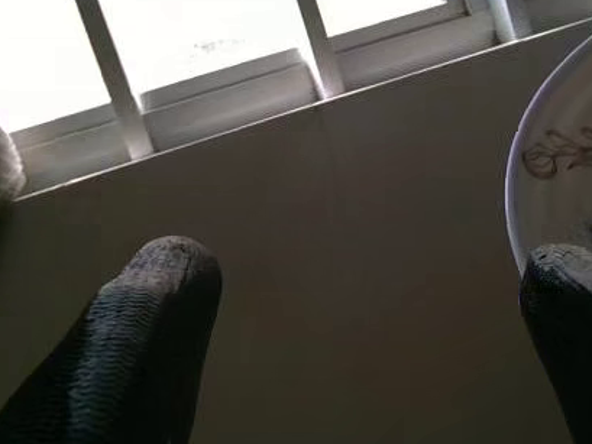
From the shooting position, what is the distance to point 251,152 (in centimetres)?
44.7

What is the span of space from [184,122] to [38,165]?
4.84 inches

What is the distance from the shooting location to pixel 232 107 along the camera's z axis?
52.6 centimetres

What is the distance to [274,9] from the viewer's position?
538mm

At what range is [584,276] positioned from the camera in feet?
0.27

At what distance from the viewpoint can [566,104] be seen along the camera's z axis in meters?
0.21

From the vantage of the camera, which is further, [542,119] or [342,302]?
[342,302]

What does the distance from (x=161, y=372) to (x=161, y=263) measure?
1.9 centimetres

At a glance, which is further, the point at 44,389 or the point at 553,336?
the point at 553,336

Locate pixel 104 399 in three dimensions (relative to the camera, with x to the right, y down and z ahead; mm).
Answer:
(-20, 18, 63)

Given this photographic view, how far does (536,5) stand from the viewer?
22.60 inches

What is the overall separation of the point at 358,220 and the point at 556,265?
377mm

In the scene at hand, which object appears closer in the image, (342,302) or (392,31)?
(342,302)

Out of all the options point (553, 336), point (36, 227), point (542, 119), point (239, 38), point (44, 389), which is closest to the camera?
point (44, 389)

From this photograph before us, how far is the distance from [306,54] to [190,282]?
0.46 meters

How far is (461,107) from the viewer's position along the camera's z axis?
47.5 centimetres

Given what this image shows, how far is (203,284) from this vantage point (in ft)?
0.31

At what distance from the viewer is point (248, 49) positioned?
0.54 metres

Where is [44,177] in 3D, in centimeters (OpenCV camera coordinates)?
(-20.6, -3.7, 49.8)

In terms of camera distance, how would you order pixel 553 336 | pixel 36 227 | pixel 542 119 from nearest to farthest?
pixel 553 336 < pixel 542 119 < pixel 36 227

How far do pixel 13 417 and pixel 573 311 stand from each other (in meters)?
0.07

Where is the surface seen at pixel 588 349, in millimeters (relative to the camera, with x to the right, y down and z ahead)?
(40, 17, 78)

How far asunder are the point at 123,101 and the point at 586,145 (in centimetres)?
37.0
